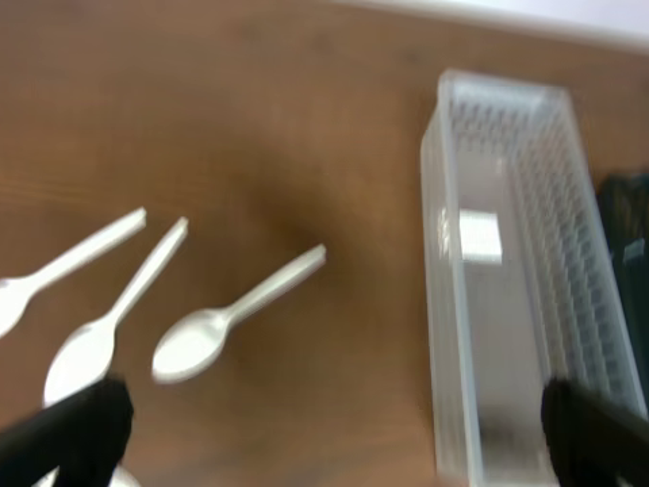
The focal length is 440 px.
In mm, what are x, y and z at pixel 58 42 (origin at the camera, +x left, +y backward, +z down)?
(274, -453, -207)

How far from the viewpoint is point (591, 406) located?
0.076m

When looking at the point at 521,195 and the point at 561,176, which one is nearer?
the point at 561,176

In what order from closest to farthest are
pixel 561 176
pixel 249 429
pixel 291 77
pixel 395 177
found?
pixel 249 429
pixel 561 176
pixel 395 177
pixel 291 77

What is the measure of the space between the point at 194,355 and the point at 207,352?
0.034 ft

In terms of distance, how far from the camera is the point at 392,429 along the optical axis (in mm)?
346

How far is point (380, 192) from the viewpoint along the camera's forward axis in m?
0.437

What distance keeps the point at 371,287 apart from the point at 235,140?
0.645 ft

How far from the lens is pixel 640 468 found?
0.212 feet

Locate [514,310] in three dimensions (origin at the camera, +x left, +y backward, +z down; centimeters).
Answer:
(-17.7, -40.4, 6.2)

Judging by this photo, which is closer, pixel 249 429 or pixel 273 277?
pixel 249 429

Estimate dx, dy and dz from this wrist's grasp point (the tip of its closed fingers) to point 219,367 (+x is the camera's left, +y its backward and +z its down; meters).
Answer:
(0.083, -0.251, 0.063)

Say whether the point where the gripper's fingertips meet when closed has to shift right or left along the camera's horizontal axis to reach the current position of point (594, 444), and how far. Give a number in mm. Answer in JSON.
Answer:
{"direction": "right", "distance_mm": 47}

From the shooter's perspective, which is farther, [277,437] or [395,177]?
[395,177]

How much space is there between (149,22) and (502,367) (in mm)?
505

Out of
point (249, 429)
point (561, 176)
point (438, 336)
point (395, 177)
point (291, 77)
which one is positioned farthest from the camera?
point (291, 77)

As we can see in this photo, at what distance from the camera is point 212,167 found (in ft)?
1.377

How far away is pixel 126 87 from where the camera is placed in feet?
1.450

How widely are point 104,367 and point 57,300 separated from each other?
0.068 metres

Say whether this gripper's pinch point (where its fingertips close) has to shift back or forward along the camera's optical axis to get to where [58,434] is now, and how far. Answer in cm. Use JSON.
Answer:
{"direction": "back", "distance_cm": 2.1}

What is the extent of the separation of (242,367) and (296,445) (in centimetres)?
7.2

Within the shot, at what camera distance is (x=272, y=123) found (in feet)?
1.480

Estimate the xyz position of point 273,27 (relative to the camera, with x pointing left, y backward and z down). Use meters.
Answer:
(0.059, -0.508, -0.250)

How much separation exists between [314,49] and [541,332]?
0.385 m

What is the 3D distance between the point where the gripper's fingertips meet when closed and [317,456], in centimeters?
26.7

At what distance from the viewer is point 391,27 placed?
54.0cm

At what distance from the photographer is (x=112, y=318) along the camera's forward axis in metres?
0.348
